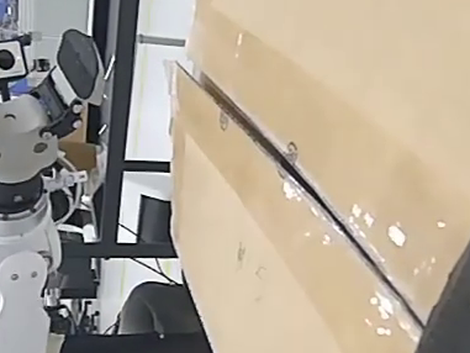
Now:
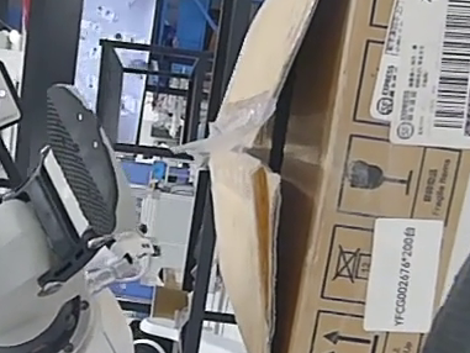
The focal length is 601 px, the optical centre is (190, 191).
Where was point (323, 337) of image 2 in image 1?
out of view
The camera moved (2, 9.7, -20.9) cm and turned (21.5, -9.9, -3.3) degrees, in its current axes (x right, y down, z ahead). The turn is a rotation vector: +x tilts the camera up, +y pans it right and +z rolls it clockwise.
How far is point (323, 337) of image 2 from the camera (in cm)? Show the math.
In image 1: out of view, so can't triangulate
Depth ≈ 26.2 cm
